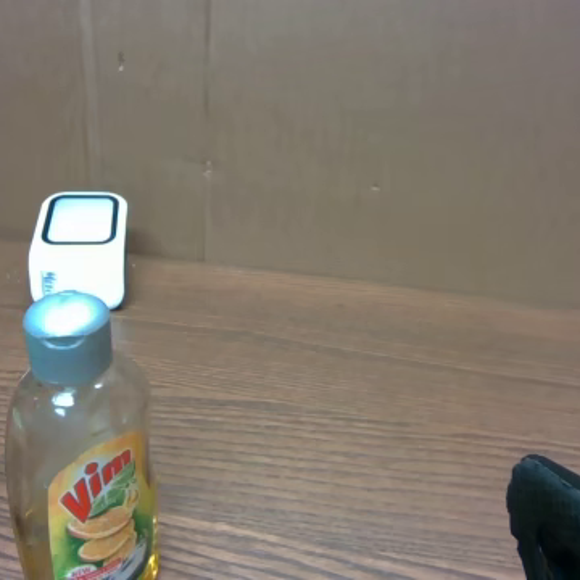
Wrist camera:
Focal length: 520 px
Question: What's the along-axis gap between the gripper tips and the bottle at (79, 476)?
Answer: 3in.

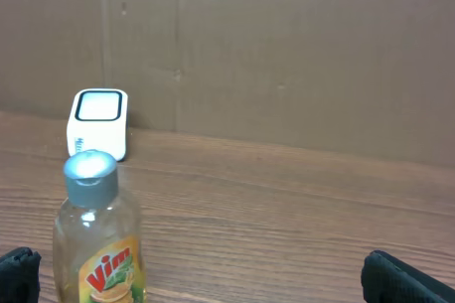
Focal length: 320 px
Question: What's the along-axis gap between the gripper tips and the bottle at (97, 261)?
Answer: 3in.

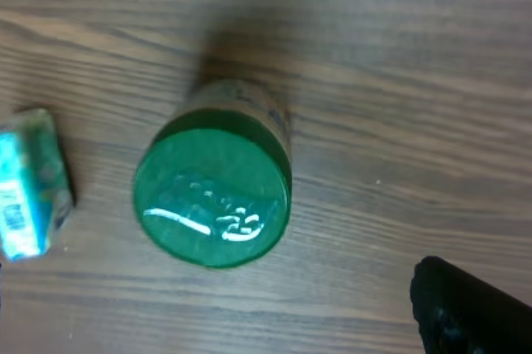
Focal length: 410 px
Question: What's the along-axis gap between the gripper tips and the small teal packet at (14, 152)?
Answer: 5in.

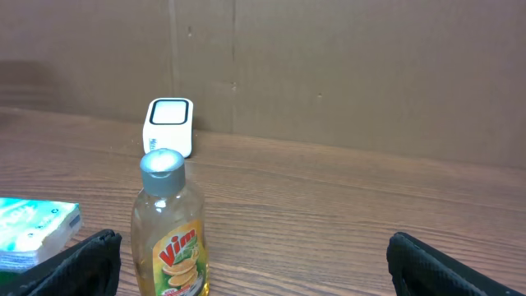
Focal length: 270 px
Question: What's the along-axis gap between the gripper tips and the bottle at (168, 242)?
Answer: 3in.

